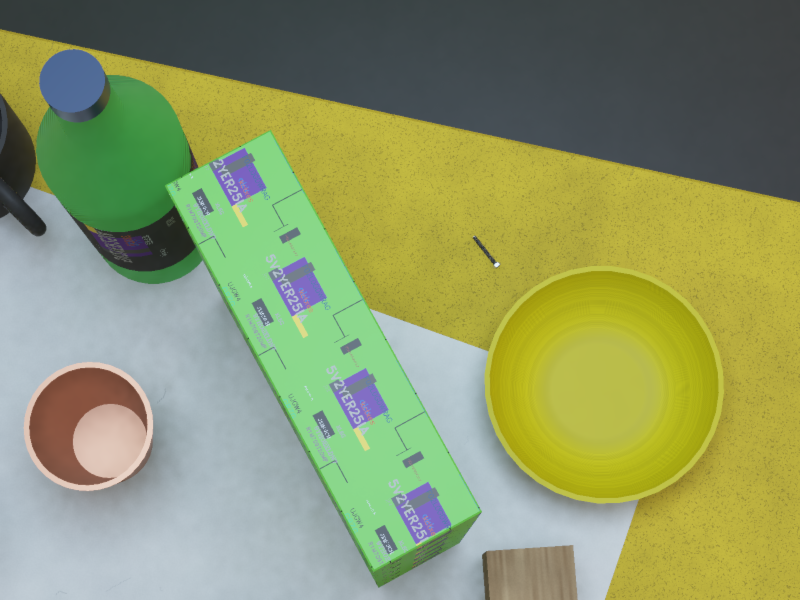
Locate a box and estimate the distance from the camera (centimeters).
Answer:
[325,358], 84.3 centimeters

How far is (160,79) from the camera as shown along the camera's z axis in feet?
3.83

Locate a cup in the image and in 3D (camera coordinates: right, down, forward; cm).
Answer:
(89, 427), at (-18.6, 7.7, 112.5)

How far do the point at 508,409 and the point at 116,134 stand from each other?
1.055 ft

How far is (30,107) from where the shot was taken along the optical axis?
1.16 m

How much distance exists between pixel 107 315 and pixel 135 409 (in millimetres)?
66

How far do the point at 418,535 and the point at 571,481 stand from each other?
0.29 metres

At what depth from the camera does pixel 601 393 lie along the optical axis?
44.47 inches

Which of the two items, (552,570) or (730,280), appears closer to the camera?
(552,570)

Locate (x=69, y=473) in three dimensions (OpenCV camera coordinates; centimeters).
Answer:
(-19.0, 9.9, 107.4)

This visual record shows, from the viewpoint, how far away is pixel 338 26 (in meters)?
2.14

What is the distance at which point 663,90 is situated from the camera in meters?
2.13

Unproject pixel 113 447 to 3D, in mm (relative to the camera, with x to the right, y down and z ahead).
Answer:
(-172, 88, 1123)

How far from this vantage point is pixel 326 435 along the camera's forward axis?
2.746 feet

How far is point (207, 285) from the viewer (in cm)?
114.4

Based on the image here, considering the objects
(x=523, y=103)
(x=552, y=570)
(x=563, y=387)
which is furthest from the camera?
(x=523, y=103)

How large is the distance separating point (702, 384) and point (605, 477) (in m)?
0.08

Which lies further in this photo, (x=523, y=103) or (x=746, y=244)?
(x=523, y=103)

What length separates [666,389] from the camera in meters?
1.13
